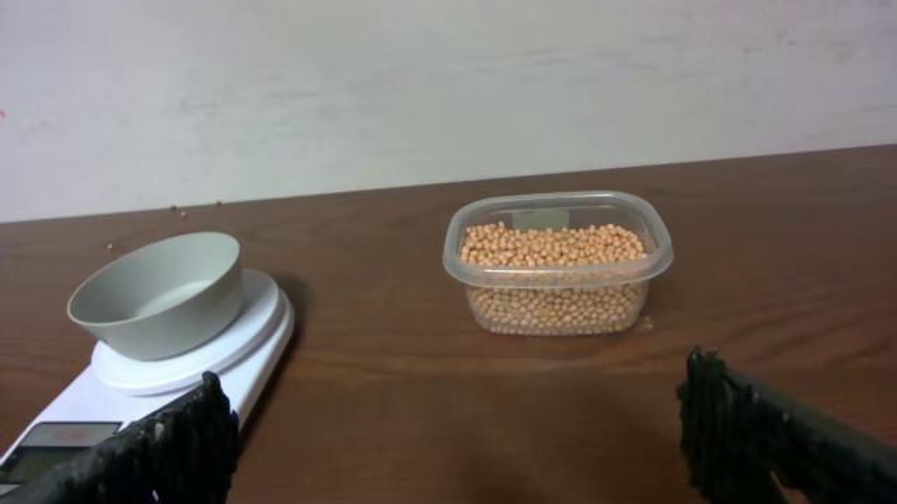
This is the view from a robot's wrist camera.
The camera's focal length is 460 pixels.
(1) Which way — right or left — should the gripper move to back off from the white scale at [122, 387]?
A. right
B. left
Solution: A
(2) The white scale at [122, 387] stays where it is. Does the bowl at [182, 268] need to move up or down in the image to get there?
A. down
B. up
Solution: A
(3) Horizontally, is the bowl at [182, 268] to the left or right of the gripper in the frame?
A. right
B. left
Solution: B
